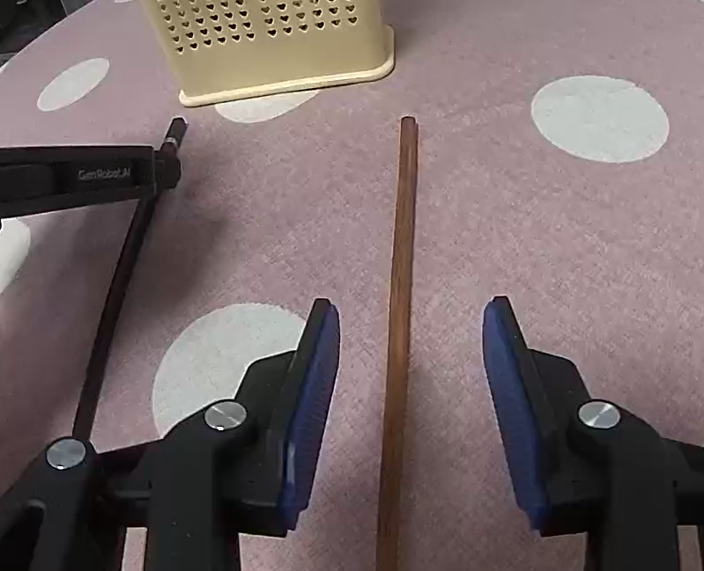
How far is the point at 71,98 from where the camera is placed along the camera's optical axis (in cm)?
35.6

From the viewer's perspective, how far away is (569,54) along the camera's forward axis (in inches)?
10.56

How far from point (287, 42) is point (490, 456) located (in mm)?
230

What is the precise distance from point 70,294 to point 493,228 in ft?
0.632

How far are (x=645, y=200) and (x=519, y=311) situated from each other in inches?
3.00

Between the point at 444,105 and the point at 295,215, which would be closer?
the point at 295,215

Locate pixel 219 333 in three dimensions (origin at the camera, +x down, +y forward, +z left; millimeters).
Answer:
(19, 204, 51)

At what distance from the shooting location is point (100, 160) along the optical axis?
0.160 meters

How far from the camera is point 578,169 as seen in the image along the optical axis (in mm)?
217

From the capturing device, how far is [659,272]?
17.8cm

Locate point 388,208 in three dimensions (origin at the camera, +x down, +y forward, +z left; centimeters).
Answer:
(-3.2, 22.5, -1.5)

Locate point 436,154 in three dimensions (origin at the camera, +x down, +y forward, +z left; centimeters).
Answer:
(-5.9, 23.9, -3.8)

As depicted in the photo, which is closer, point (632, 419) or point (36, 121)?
point (632, 419)

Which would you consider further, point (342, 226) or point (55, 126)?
point (55, 126)

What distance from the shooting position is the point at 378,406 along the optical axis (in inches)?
6.88

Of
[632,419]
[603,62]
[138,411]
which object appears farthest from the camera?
[603,62]

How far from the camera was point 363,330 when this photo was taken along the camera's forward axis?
0.634 feet

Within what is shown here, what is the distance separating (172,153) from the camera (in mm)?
277

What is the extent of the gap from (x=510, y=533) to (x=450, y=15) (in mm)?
307

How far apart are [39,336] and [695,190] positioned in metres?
0.297

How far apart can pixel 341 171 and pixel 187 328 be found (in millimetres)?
100

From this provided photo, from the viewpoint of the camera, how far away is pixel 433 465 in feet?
0.521

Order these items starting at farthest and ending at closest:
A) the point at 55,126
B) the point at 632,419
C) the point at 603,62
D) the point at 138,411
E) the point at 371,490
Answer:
1. the point at 55,126
2. the point at 603,62
3. the point at 138,411
4. the point at 371,490
5. the point at 632,419
